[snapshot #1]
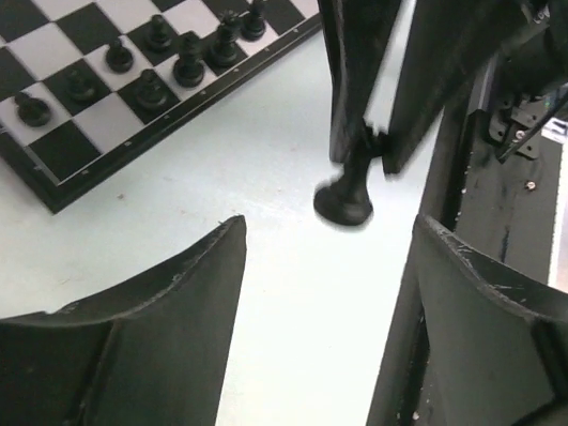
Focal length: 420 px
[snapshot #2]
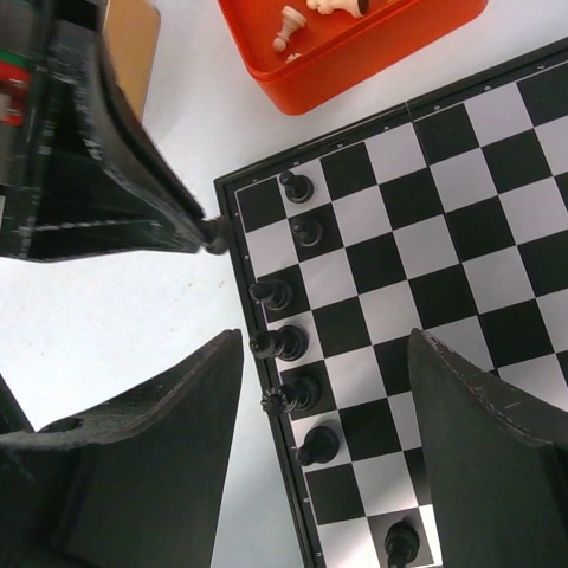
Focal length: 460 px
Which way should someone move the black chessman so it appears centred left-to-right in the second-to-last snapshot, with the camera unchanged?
Right.

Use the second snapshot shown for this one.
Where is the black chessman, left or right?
Right.

